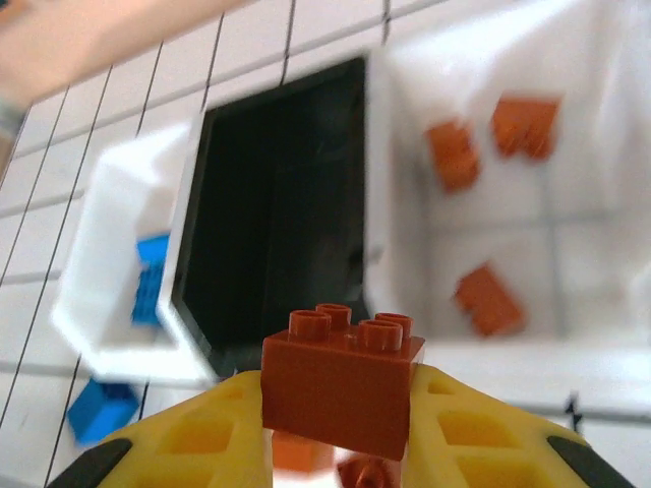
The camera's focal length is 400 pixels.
[request] Need depth of pixel (89, 296) from the camera.
(A) 89.4 cm
(B) 29.4 cm
(C) 51.3 cm
[reply] B
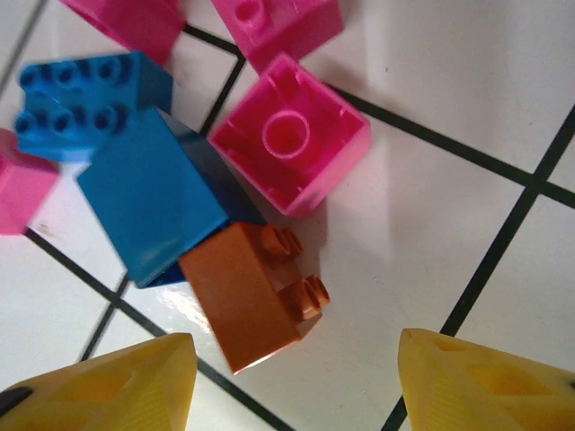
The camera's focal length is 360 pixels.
[request] Need depth of pixel (431, 219) from the camera.
(A) 16.9 cm
(B) 10.3 cm
(C) 27.7 cm
(D) 6.3 cm
[reply] B
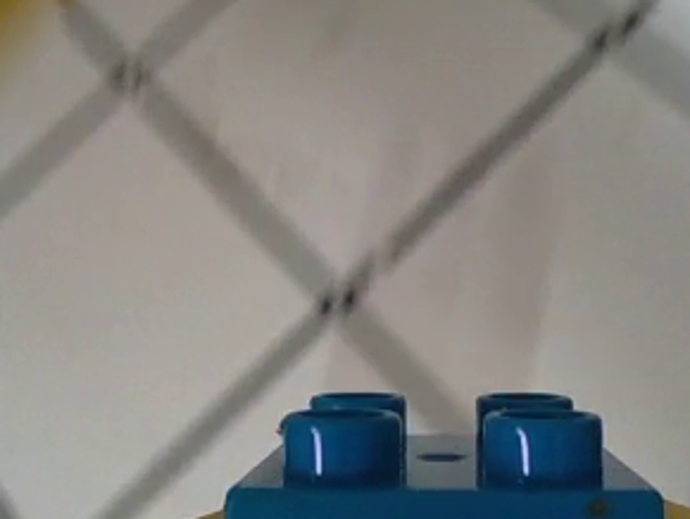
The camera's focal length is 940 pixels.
[request] Need depth of pixel (448, 332) from the camera.
(A) 22.8 cm
(B) 36.9 cm
[reply] A
